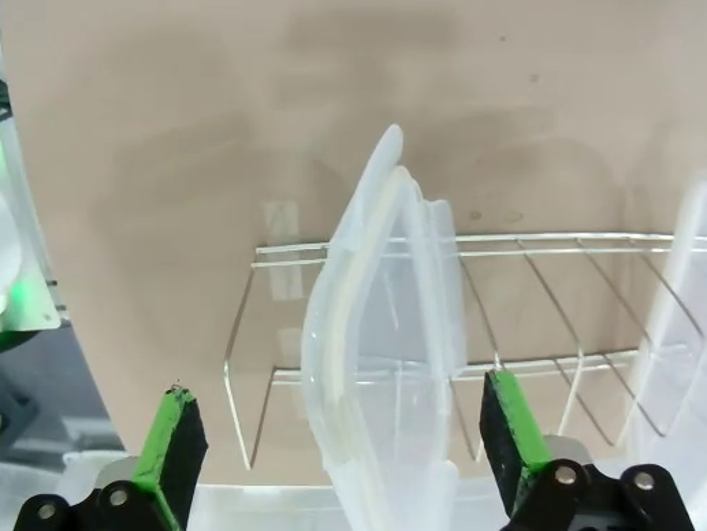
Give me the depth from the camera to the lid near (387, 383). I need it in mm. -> 308
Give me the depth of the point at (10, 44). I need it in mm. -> 233
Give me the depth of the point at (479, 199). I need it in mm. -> 263
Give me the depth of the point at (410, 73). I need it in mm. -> 238
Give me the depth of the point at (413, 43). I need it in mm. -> 232
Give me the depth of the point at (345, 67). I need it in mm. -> 239
